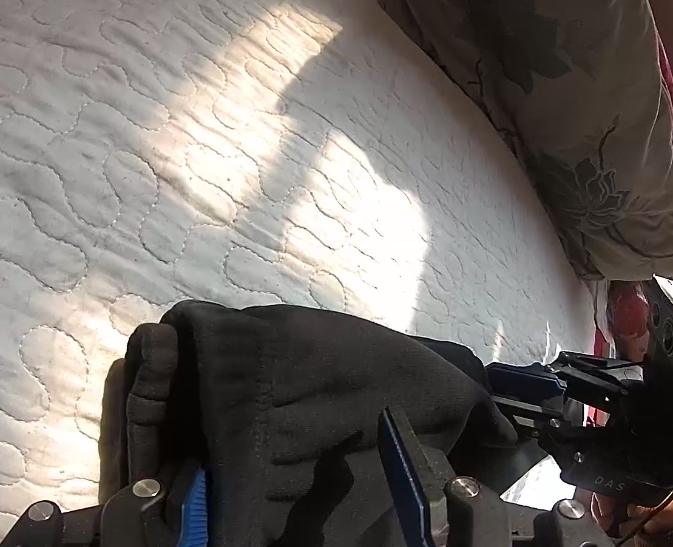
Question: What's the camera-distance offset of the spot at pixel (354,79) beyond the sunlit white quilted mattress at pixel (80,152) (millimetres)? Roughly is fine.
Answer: approximately 116 millimeters

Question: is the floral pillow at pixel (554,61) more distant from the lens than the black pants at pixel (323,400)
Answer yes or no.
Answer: yes

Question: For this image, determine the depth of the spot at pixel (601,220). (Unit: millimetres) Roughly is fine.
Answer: approximately 462 millimeters

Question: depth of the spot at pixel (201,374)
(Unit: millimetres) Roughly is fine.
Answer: approximately 89 millimeters

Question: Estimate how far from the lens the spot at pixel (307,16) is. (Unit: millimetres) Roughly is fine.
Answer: approximately 198 millimeters

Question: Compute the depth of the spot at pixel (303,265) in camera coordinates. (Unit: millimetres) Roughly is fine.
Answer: approximately 158 millimeters

